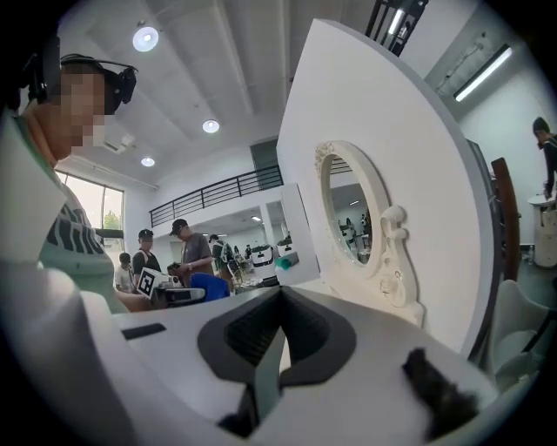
<question>how about point (242, 233), is it farther than 900 centimetres from the camera
Reply YES or NO.</question>
<answer>NO</answer>
<question>In the actual world, point (191, 156) is how far from point (201, 127)? No need to be exact. Write numbers in words.</question>
<answer>One hundred twenty-five centimetres</answer>
<question>Which sits further from the lens, point (305, 259) or point (354, 125)?</question>
<answer>Point (305, 259)</answer>
<question>Tell me the distance between the camera and point (277, 220). No need to be exact. Write numbers in words.</question>
<answer>Four hundred thirty-six centimetres</answer>
<question>distance from camera to point (191, 156)? No need to be exact. Write numbers in words.</question>
<answer>Four hundred sixteen centimetres</answer>
